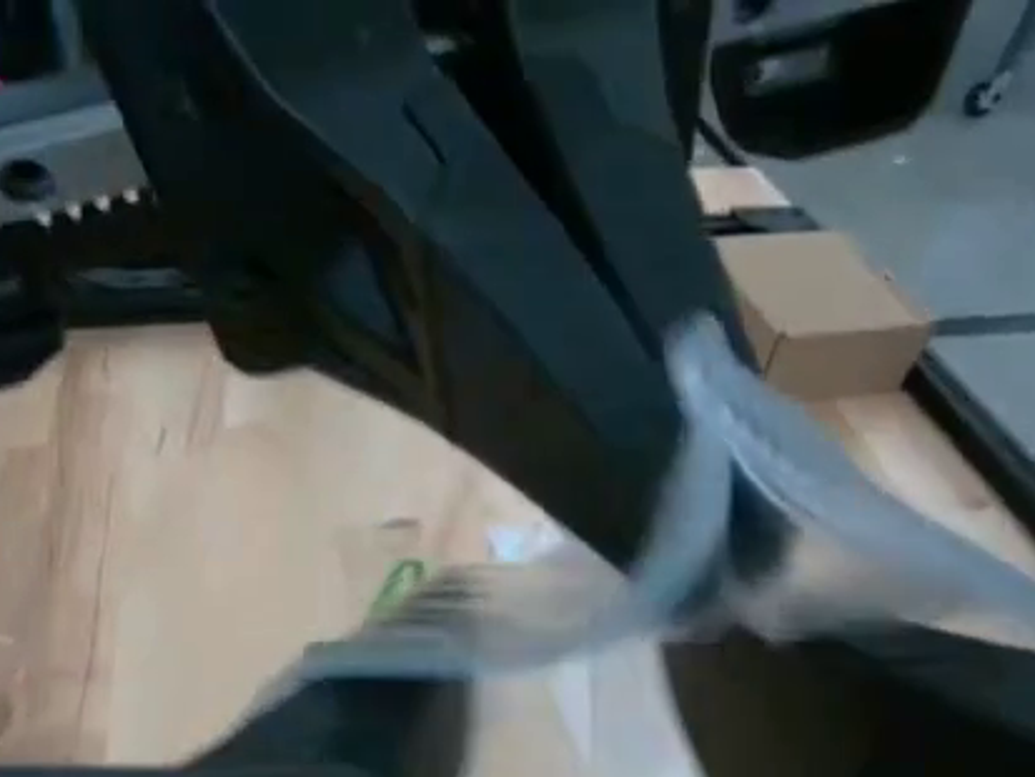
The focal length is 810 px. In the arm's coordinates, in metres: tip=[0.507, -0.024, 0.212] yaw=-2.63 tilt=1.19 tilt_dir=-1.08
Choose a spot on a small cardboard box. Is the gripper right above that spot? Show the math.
Small cardboard box: pixel (838, 329)
Spot straight below the gripper: (565, 593)
Offset right in the image ≈ 0.199 m
Offset up in the image ≈ 0.321 m
Image right, in the arm's axes = (cos(yaw), sin(yaw)) = (cos(-2.63), sin(-2.63)) = (-0.872, -0.490)
Image up, in the arm's axes = (-sin(yaw), cos(yaw)) = (0.490, -0.872)
Move = offset right × image right + offset up × image up = 0.199 × (-0.872, -0.490) + 0.321 × (0.490, -0.872) = (-0.016, -0.377) m
New position = tip + move = (0.507, -0.024) + (-0.016, -0.377) = (0.491, -0.401) m
Length of the move = √((-0.016)² + (-0.377)²) = 0.377 m
Lined up (within 0.02 m)? 0.377 ≥ 0.02, so no
